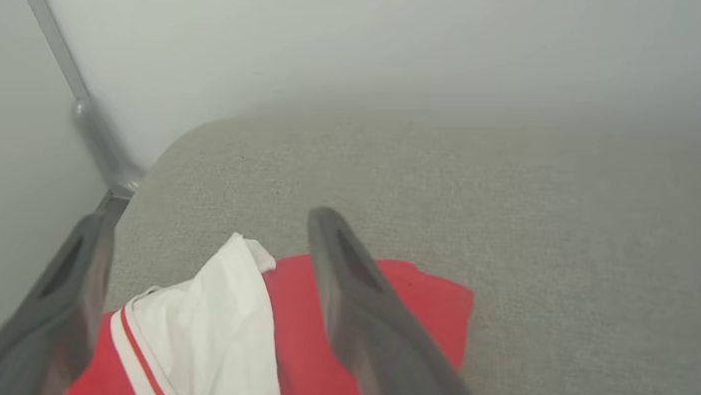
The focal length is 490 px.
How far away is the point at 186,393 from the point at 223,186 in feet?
0.76

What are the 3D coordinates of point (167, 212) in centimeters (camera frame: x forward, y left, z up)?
(40.3, 15.7, -1.3)

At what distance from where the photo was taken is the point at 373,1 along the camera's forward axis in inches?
21.55

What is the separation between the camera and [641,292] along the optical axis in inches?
13.40

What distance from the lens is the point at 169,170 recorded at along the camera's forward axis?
17.74 inches

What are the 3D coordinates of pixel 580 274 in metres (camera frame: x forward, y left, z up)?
(0.349, -0.142, -0.049)

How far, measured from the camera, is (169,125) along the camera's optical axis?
0.72 m

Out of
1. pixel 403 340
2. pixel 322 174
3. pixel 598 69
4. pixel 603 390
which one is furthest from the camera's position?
pixel 598 69

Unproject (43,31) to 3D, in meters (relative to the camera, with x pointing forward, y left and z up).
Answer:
(0.565, 0.395, 0.219)

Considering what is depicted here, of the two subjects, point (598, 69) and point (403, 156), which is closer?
point (403, 156)

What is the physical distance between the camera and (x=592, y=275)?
13.70 inches

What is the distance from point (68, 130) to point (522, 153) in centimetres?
58.0

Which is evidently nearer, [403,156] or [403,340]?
[403,340]

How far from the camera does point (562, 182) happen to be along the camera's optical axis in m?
0.42

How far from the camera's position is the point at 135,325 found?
10.01 inches

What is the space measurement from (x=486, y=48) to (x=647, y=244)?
11.08 inches

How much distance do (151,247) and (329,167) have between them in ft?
0.54

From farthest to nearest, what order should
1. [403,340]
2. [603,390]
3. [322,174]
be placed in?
[322,174], [603,390], [403,340]

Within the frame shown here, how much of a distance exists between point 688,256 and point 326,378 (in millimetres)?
258

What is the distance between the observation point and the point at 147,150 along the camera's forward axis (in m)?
0.77

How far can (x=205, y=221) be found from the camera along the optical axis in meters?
0.39

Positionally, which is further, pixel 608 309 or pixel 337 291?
pixel 608 309

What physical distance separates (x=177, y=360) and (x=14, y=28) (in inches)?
20.35
